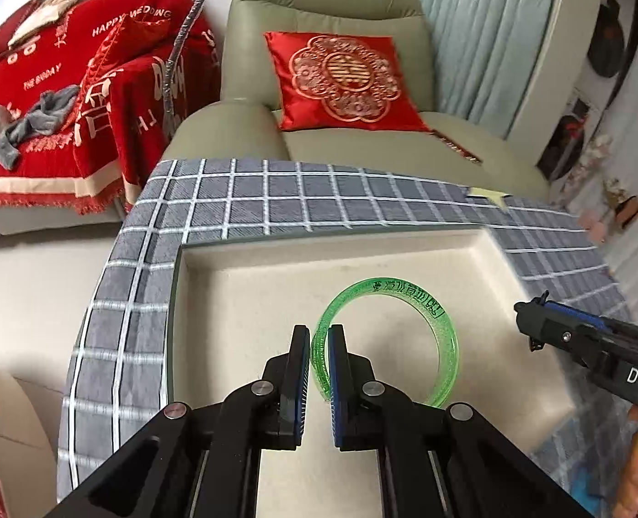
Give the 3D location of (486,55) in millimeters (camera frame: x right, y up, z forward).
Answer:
(597, 729, 673)

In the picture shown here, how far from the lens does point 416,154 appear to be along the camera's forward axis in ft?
1.943

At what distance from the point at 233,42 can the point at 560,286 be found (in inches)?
40.75

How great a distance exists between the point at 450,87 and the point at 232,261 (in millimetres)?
1153

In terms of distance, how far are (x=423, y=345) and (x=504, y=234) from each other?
22.4cm

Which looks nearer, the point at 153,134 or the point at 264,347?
the point at 264,347

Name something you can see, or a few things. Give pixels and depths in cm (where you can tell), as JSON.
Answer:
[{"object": "red blanket", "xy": [42, 86]}, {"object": "cream tray", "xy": [234, 296], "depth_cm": 20.7}, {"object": "translucent green bangle", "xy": [442, 337]}, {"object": "red cushion", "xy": [344, 81], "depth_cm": 63.2}]

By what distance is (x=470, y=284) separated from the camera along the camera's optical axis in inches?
9.73

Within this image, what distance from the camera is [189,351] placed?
16.9 cm

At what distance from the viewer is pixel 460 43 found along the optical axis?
0.764 metres

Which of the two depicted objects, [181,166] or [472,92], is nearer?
[181,166]

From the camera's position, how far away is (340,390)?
3.19 inches

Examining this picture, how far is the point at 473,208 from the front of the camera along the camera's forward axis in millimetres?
338

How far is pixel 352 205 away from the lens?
300mm

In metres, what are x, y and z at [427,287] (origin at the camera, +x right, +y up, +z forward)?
(0.096, -0.025, 0.236)

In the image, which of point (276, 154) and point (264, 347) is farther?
point (276, 154)

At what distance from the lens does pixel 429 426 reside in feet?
0.213

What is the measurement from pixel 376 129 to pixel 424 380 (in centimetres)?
64.5
